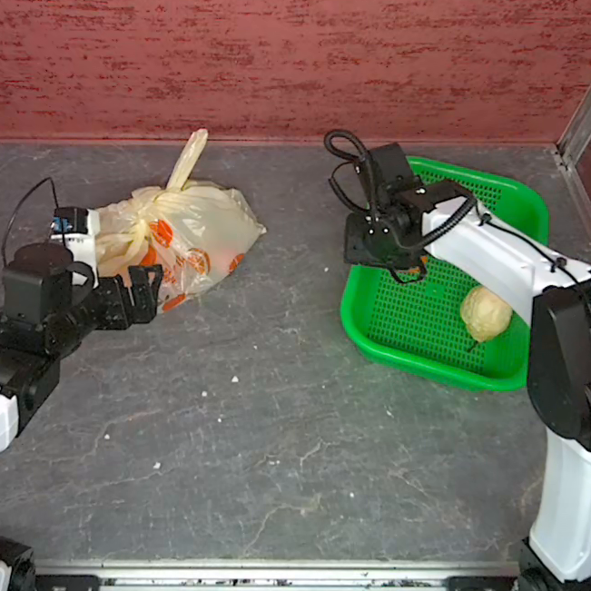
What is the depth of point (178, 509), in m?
0.830
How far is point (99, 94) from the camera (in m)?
1.181
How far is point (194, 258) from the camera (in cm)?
98.3
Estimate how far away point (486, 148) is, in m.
1.262
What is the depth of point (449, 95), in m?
1.187
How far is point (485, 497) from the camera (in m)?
0.847
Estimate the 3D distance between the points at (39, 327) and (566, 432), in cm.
47.8
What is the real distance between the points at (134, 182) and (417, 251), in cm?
52.7
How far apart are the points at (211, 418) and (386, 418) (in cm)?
24.3
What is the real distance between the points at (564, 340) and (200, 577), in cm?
52.2
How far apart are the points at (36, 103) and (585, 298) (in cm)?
96.5
